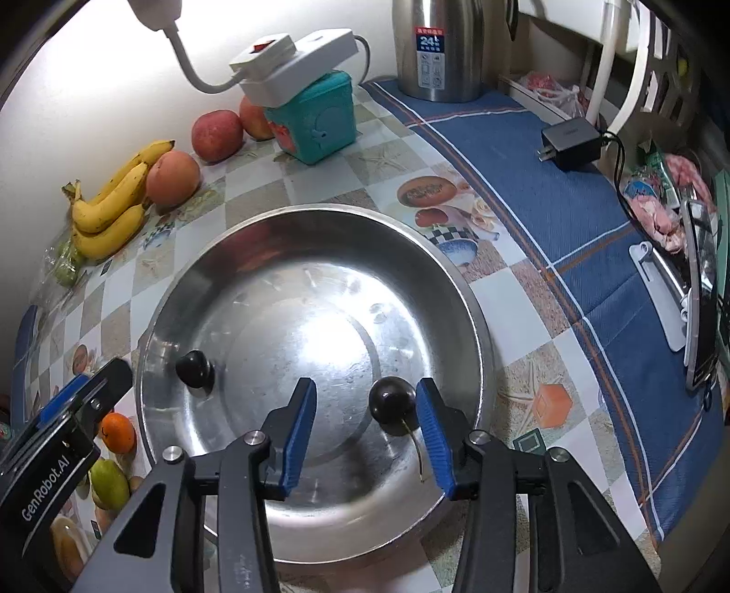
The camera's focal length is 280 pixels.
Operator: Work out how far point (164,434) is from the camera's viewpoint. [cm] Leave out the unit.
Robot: 14.7
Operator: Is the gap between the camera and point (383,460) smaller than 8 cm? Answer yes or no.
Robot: no
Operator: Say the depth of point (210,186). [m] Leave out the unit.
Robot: 0.274
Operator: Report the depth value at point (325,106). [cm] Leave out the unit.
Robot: 20.5
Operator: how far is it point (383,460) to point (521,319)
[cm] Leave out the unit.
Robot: 12.6
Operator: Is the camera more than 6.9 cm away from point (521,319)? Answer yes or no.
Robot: yes
